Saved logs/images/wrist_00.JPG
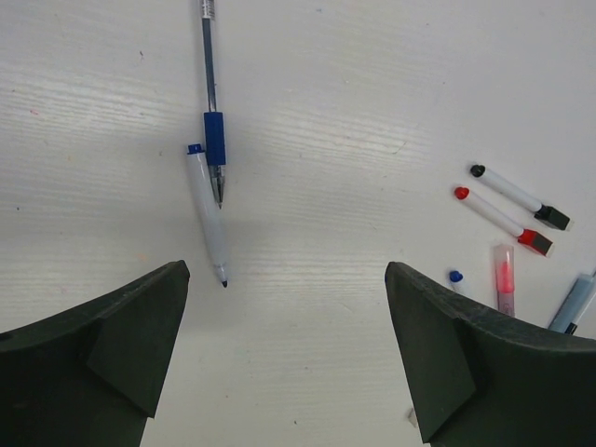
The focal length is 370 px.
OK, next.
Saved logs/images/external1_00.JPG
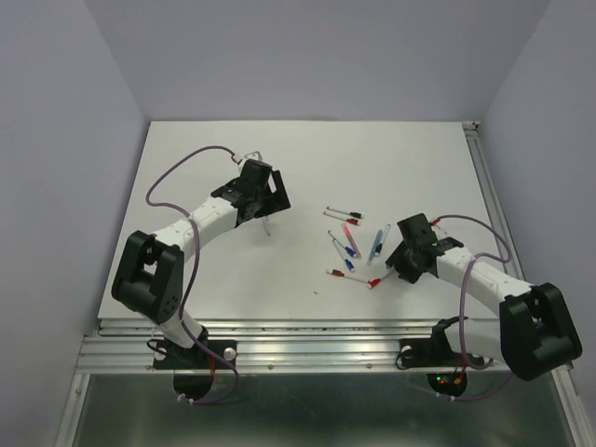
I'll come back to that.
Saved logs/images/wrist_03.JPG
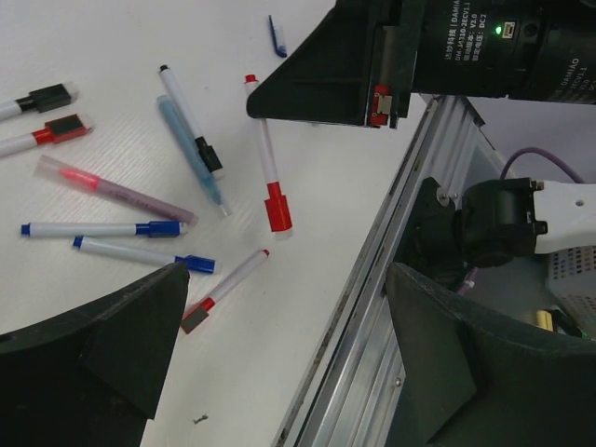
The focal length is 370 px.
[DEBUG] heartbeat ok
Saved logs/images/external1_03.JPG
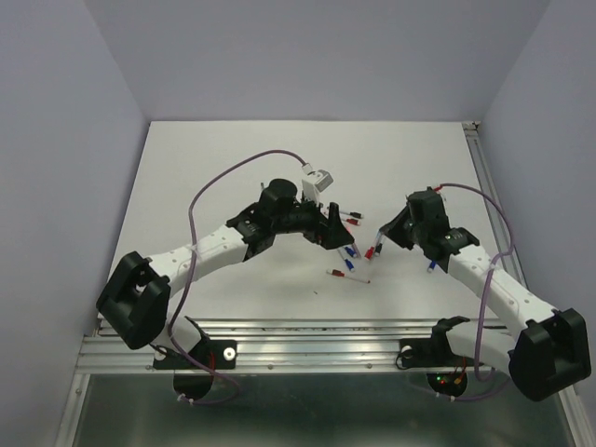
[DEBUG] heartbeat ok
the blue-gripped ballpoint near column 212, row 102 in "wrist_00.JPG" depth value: 20.1 cm
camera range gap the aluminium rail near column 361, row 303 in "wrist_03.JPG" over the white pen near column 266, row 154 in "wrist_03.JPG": 15.6 cm
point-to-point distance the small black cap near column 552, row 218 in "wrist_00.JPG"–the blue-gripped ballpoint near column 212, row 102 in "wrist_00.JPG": 27.1 cm
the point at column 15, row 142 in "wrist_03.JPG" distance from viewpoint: 24.5 cm
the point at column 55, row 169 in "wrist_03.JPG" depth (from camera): 25.7 cm
